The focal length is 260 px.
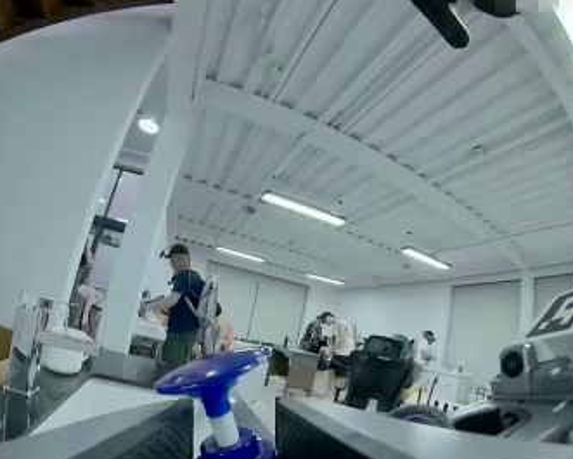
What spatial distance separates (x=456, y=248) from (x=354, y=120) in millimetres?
3178

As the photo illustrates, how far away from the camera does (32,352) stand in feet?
0.847

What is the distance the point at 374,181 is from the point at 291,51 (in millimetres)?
1801

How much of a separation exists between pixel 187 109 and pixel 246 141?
81.2 centimetres

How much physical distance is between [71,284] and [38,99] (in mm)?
986

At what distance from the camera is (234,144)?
2.885m

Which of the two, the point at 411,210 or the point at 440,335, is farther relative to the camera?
the point at 440,335

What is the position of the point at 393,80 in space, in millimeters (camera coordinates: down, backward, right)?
(-1134, -1904, 833)

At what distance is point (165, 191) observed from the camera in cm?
196.0

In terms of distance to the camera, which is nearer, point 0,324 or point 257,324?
point 0,324

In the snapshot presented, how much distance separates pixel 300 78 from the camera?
2040 millimetres

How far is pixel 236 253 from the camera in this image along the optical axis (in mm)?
4440

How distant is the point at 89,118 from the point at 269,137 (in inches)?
74.28

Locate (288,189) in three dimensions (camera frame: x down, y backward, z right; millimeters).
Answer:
(-549, -3656, 29)

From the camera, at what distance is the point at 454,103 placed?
6.414 ft

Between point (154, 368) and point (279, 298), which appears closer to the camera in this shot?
point (154, 368)

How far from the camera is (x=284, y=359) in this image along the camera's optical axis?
4.064 metres

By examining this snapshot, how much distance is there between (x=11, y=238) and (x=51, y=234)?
0.188 metres

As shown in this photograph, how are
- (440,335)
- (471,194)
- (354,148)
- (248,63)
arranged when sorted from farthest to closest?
(440,335) → (471,194) → (354,148) → (248,63)

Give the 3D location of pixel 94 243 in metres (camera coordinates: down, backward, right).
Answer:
(0.205, -5.424, -4.736)

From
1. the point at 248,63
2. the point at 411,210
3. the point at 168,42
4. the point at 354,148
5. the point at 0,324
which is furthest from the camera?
the point at 411,210

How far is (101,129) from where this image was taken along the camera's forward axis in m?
1.070

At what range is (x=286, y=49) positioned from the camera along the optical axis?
1.798 m
